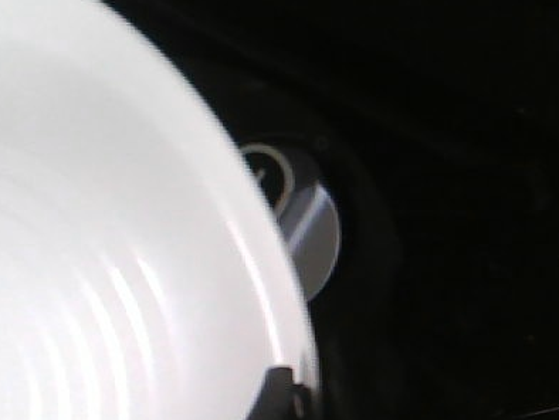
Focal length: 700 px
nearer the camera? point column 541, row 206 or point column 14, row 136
point column 14, row 136

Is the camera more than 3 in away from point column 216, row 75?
yep

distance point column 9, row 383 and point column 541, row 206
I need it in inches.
4.9 in

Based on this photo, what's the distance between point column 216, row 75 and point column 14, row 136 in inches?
2.2 in

